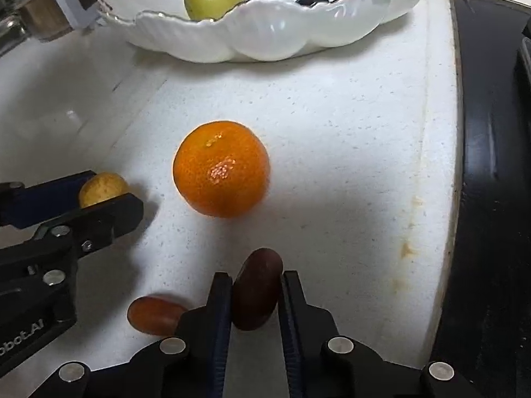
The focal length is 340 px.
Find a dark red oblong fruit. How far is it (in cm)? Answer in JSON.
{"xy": [254, 289], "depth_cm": 11.9}
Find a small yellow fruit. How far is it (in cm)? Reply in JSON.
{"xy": [106, 186], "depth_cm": 14.7}
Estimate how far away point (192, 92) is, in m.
0.228
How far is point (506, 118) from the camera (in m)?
0.157
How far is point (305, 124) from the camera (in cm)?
18.9
